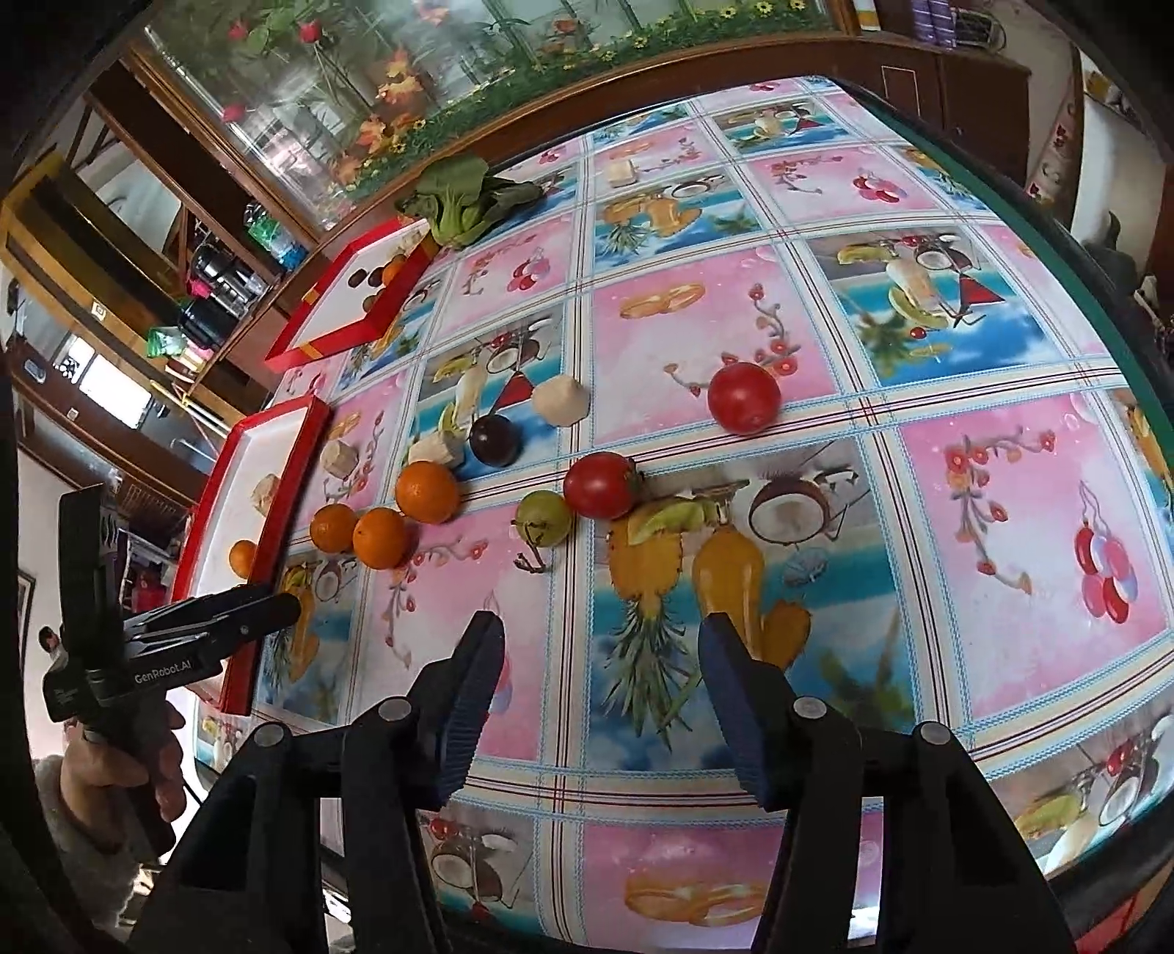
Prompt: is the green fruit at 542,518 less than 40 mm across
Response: Yes.

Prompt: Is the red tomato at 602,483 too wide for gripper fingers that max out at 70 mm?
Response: No.

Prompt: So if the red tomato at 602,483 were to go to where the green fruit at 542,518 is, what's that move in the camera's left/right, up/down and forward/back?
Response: Left by 25 mm, down by 14 mm, forward by 6 mm.

